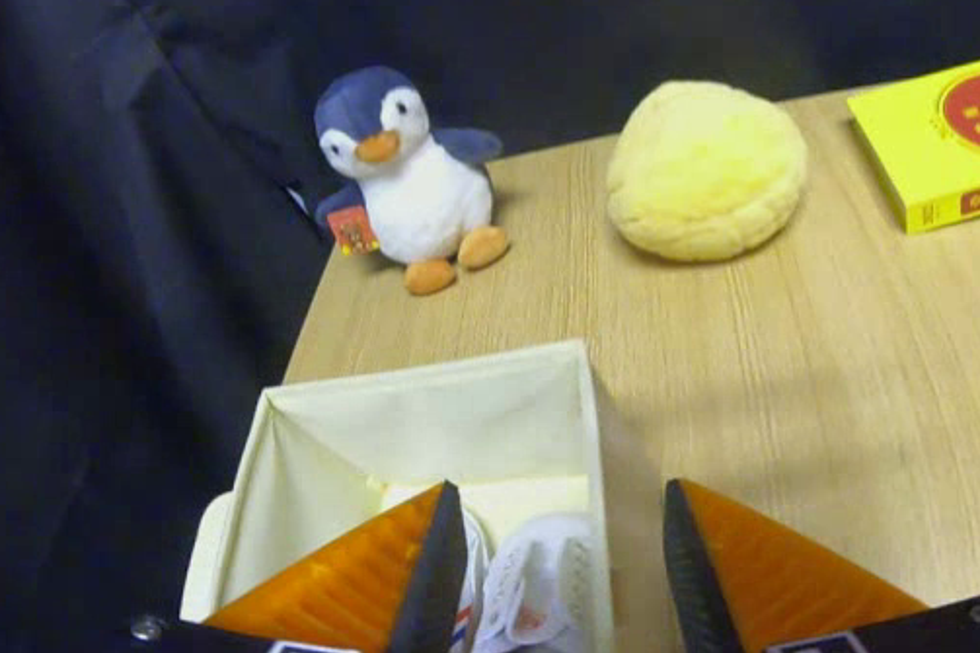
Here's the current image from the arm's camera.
Would moving the penguin toy a bit to the right, as the camera sees it, bring it sideways closer to the yellow round plush?
Yes.
Reading this image like a line of English text, which would you reach first, the yellow round plush or the penguin toy?
The penguin toy.
